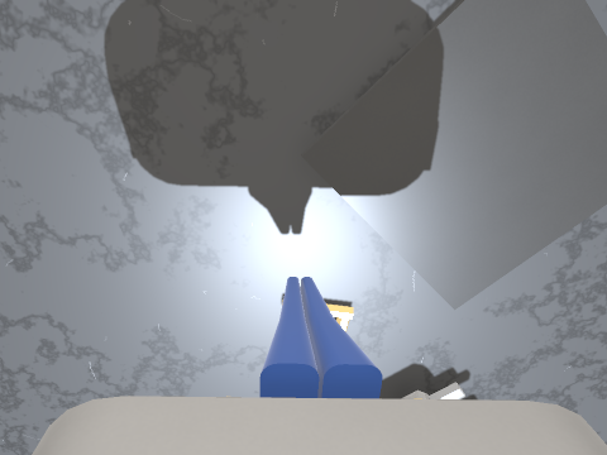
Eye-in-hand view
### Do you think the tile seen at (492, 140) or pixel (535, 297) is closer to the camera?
tile seen at (492, 140)

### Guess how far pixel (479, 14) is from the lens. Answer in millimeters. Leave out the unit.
129

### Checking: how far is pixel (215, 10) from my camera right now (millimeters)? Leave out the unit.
126

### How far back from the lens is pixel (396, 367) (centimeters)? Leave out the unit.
19.4

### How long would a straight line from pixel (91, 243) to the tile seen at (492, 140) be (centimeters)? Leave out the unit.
15.6

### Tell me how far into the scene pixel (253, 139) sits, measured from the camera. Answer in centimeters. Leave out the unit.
14.4

